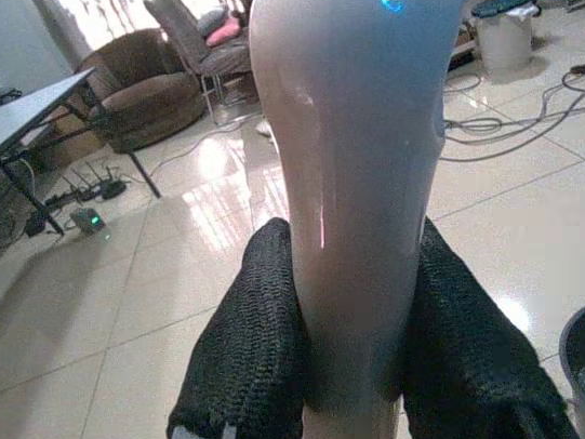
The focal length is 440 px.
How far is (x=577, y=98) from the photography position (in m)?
1.489

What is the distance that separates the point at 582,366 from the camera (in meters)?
0.700

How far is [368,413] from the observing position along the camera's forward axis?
78 mm

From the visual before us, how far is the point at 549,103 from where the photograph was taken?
1.532m

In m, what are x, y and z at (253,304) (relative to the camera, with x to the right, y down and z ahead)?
(-0.005, 0.012, 0.063)

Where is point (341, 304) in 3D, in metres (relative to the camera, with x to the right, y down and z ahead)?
(0.007, 0.012, 0.063)

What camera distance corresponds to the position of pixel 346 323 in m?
0.065

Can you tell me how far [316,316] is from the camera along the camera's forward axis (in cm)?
6.5

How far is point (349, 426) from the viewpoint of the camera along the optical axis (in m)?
0.080

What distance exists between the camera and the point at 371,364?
0.070 metres

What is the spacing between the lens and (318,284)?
2.49 inches

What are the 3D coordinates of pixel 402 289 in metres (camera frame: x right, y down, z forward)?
(0.016, 0.010, 0.065)
